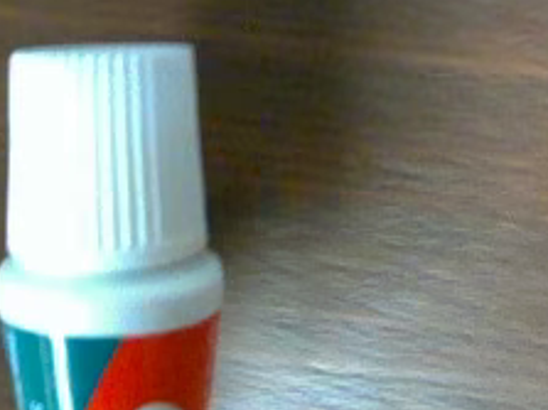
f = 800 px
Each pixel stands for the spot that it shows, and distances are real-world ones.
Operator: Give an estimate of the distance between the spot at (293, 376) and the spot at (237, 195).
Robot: approx. 2.4 centimetres
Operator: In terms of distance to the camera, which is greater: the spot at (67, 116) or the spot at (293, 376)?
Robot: the spot at (293, 376)
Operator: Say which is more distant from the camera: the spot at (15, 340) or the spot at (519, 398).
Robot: the spot at (519, 398)
